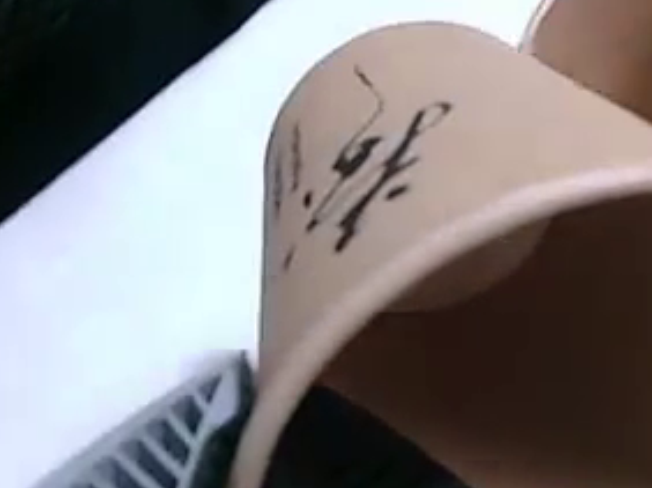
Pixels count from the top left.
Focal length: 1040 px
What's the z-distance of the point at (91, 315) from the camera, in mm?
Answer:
484 millimetres
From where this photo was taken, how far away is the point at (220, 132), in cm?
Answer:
50.7 centimetres
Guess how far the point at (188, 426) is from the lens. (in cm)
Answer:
12.2 centimetres
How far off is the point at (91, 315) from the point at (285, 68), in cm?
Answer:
15.1 centimetres
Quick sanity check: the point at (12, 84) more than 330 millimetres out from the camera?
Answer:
yes
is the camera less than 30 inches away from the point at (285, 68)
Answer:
yes
